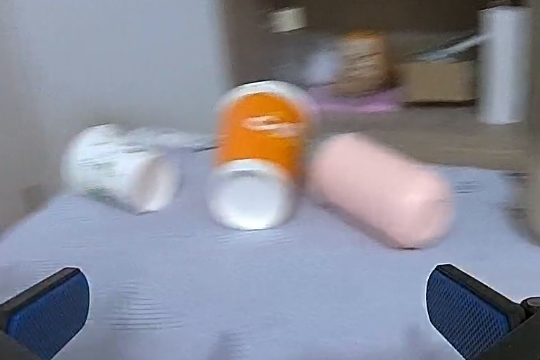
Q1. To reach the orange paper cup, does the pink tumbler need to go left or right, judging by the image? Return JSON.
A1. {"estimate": "left"}

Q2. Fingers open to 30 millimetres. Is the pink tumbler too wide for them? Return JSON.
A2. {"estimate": true}

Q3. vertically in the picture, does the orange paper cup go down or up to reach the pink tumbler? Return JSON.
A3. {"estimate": "down"}

